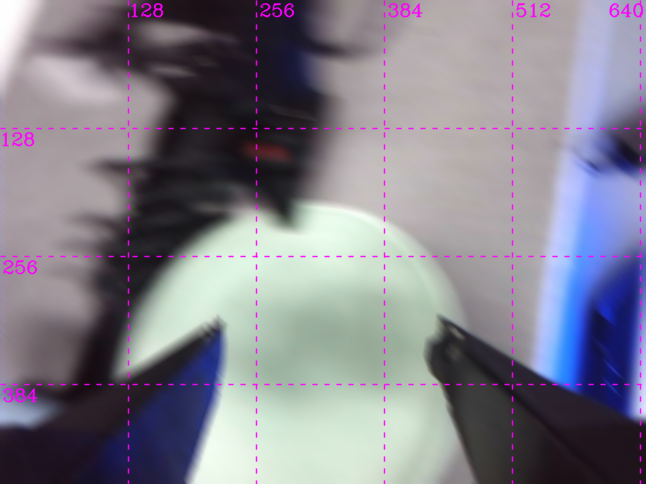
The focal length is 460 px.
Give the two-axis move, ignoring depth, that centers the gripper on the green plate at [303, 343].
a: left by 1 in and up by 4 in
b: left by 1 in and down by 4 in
b
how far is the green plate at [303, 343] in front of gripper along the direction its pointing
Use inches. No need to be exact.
7 in
